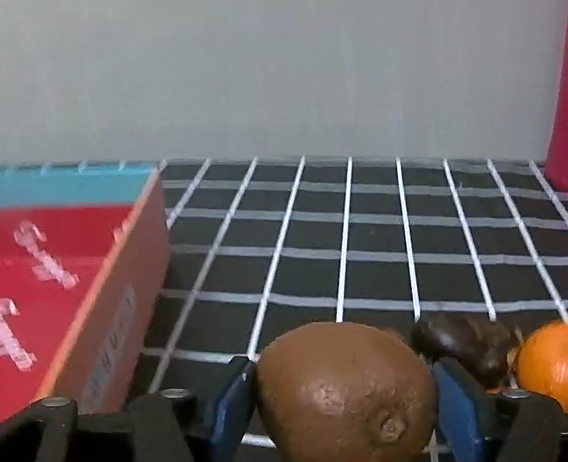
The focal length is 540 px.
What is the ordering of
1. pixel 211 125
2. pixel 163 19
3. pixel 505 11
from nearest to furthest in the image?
pixel 505 11
pixel 163 19
pixel 211 125

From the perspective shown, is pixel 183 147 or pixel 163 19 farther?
pixel 183 147

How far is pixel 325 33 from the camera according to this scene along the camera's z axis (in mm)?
430

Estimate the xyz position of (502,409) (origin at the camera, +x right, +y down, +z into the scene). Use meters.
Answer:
(0.044, 0.036, 0.099)

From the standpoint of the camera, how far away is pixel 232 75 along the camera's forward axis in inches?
17.99

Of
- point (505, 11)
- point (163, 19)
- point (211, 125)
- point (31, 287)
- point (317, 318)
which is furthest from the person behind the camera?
point (211, 125)

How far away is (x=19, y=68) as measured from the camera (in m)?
0.476

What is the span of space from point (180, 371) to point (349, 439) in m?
0.130

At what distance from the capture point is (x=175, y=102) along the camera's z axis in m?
0.473

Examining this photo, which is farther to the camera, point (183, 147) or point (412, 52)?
point (183, 147)

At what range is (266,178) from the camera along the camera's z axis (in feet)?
1.362

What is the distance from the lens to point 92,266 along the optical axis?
1.007 feet

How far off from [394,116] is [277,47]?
117 millimetres

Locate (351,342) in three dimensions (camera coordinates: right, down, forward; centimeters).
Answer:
(1.6, 2.8, 13.2)

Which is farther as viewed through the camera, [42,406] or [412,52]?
[412,52]

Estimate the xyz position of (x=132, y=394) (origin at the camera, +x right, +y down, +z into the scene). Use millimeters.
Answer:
(-67, 70, 221)

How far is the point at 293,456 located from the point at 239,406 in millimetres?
21

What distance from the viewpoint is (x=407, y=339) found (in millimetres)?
245

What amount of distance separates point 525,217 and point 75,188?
28.8 cm

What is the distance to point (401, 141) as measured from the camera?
0.462m

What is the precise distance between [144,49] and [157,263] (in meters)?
0.257

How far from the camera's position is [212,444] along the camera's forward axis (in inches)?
3.91
